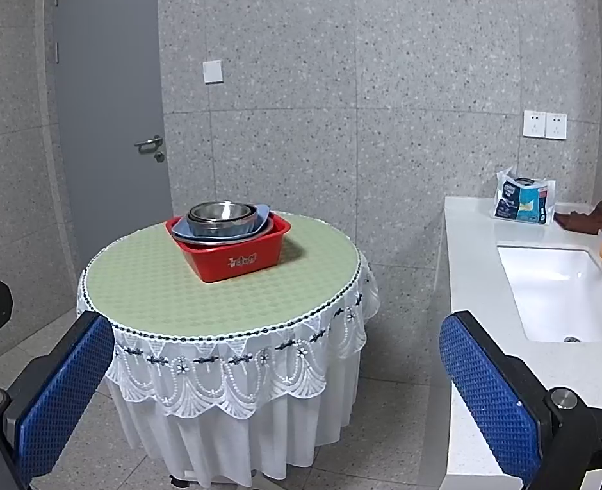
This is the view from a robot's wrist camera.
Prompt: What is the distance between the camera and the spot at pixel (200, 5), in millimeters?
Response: The camera is 1329 mm from the spot at pixel (200, 5).

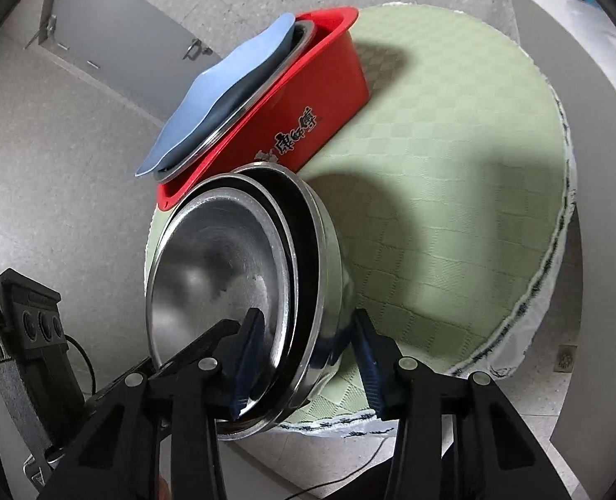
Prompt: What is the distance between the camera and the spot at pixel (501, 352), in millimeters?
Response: The camera is 89 mm from the spot at pixel (501, 352).

